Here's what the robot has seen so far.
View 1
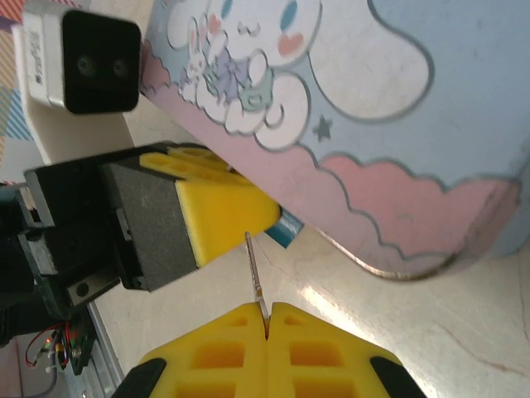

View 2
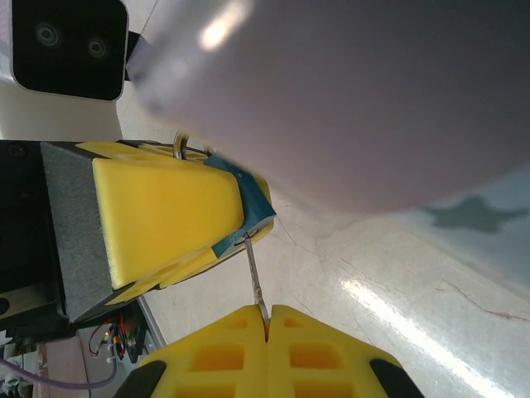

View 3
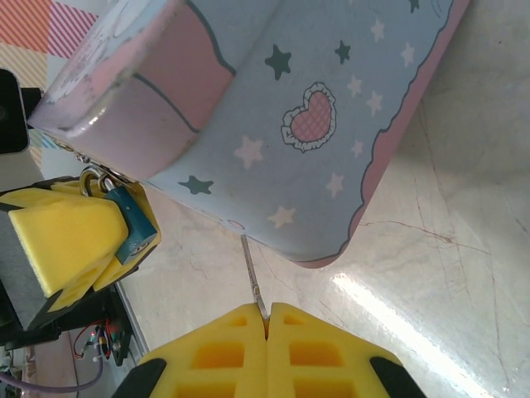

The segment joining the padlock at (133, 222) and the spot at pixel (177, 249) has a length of 7.7 inches.
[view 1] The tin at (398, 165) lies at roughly 2.5 inches from the camera.
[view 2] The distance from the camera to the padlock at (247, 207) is 3.5 inches.
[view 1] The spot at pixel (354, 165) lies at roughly 2.8 inches from the camera.
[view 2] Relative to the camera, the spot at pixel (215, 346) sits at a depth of 2.8 inches.
